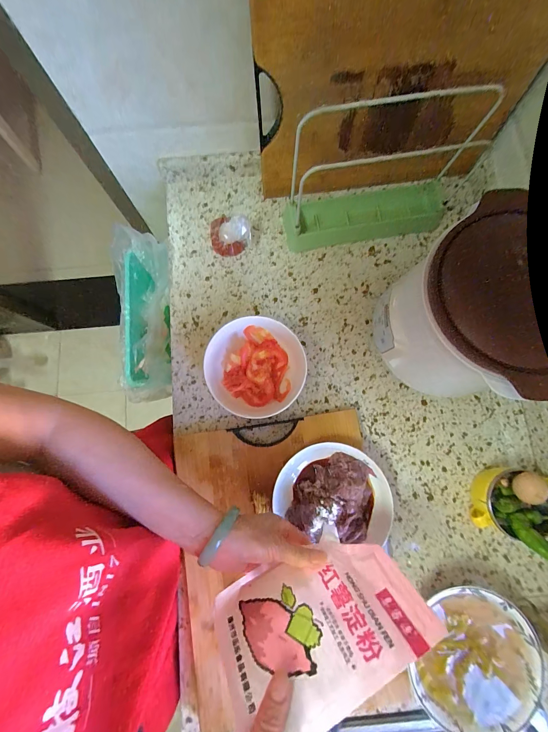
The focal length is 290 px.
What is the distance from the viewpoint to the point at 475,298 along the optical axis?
0.338m

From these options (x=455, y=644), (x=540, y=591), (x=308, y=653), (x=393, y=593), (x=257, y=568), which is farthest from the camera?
(x=540, y=591)

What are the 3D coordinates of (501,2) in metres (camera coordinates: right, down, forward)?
(0.262, -0.419, 0.339)

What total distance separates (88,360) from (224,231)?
3.982 ft

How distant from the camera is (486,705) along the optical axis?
377 mm

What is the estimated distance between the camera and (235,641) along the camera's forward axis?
0.287m

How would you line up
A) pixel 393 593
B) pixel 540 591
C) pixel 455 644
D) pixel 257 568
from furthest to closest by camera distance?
pixel 540 591 > pixel 455 644 > pixel 257 568 > pixel 393 593

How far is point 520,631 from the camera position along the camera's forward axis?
0.393 meters

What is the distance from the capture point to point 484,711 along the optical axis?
14.82 inches

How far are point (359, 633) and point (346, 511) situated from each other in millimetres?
152

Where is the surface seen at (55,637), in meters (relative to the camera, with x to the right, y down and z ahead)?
(-0.140, 0.174, 0.188)

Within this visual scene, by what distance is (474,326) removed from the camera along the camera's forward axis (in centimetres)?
33.6

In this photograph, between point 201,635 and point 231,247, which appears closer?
point 201,635

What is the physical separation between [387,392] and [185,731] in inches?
22.39

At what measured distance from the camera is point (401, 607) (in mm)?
287

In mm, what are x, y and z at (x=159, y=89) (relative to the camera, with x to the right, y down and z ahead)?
(-155, -374, 398)

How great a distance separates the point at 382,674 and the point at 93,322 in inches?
58.84

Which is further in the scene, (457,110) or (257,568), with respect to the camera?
(457,110)

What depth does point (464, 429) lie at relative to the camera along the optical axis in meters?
0.484

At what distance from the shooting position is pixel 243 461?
0.449m

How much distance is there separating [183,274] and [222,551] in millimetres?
438

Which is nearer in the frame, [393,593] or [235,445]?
[393,593]

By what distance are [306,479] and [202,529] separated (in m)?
0.177
